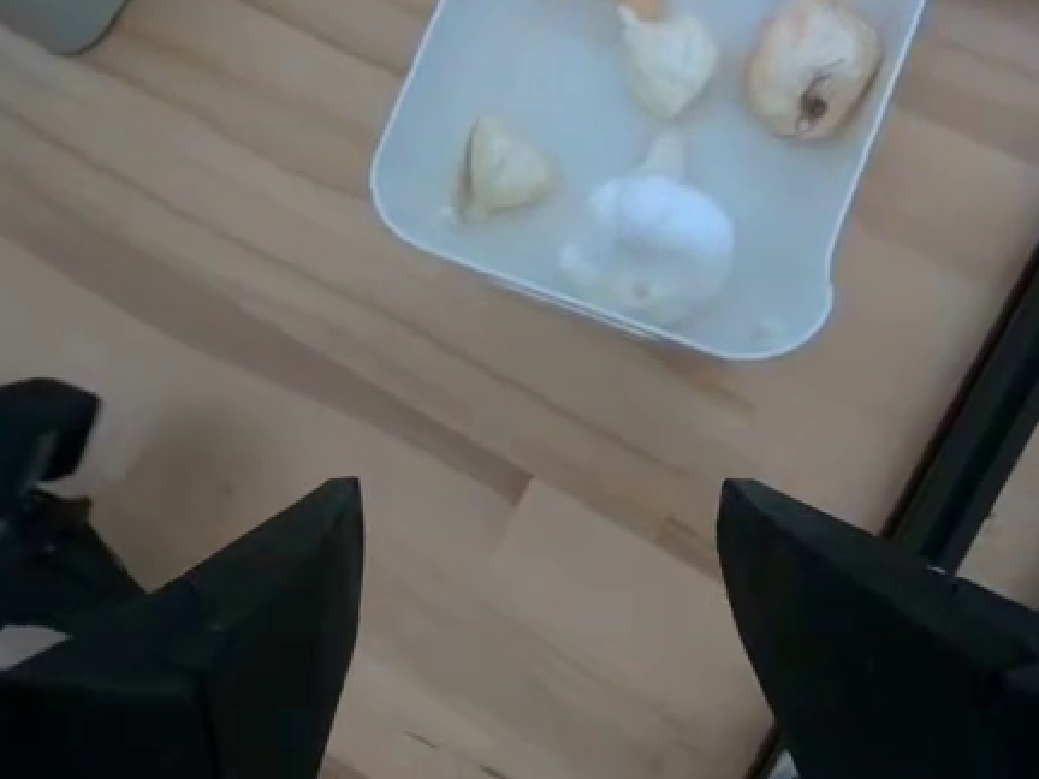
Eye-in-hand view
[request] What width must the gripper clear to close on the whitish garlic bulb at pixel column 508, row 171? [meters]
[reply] 0.035 meters
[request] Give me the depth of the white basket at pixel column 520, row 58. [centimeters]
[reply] 30.5 centimeters
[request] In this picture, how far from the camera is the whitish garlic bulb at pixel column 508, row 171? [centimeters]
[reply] 29.7 centimeters
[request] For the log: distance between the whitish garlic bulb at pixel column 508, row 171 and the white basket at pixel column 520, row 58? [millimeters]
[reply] 48 millimeters
